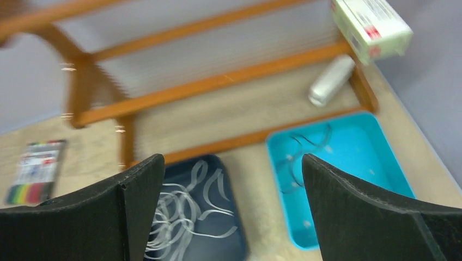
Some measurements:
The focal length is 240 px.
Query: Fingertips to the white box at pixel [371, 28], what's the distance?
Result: 10.2 inches
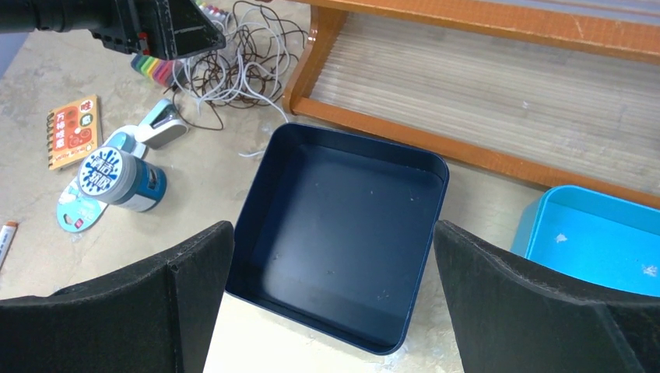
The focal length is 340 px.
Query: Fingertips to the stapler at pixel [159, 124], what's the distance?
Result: 15.1 inches
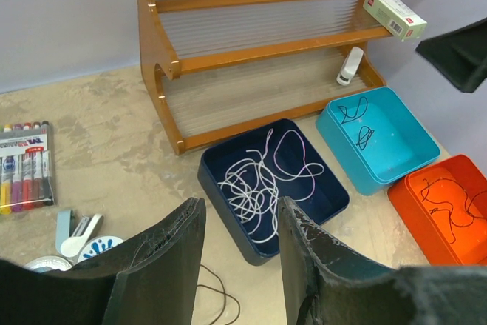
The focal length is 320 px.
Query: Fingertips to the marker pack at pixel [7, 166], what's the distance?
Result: 17.7 inches
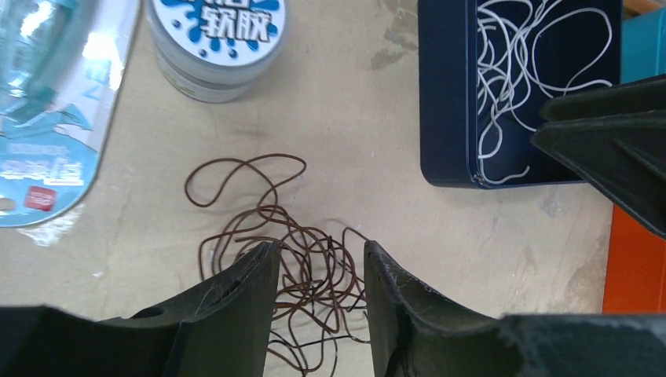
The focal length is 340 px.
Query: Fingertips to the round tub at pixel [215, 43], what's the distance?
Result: 4.1 inches
